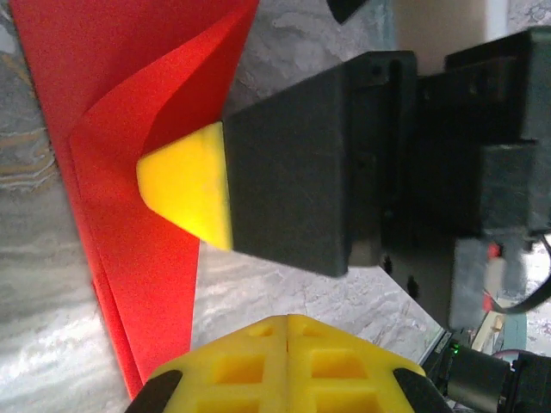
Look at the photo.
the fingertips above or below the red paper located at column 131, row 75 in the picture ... below
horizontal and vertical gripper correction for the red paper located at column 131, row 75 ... left 1.9 in, up 2.5 in
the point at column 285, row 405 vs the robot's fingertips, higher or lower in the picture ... lower
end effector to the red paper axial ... 1.8 in
